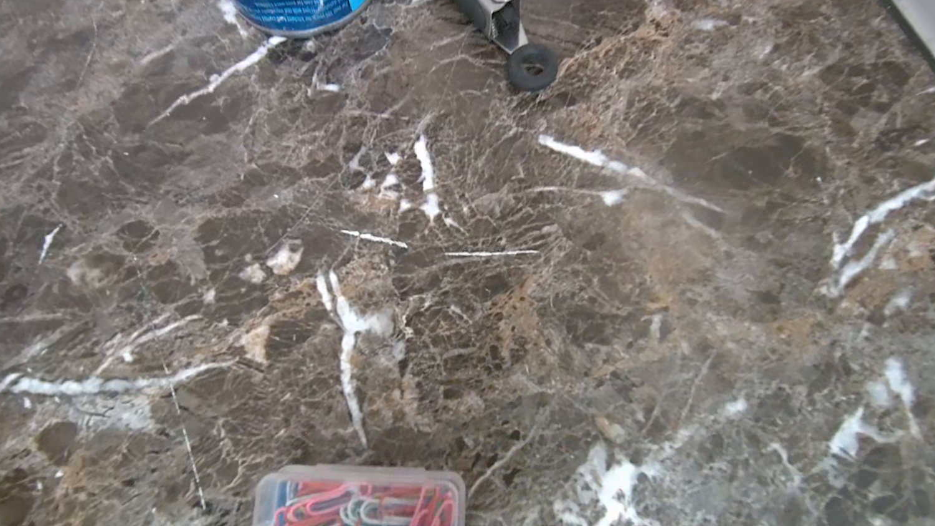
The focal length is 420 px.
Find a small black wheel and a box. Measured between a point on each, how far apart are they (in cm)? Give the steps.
Small black wheel: pixel (534, 63), depth ≈ 19.7 cm
Box: pixel (351, 515), depth ≈ 13.8 cm
Offset across the image ≈ 18.6 cm
Depth offset = 19.7 − 13.8 = 5.9 cm
Distance = √(offset across the image² + depth offset²) = √(18.6² + 5.9²) = 19.5 cm
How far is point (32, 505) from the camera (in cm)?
16.3
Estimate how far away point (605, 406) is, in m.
0.163
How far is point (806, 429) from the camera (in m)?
0.159
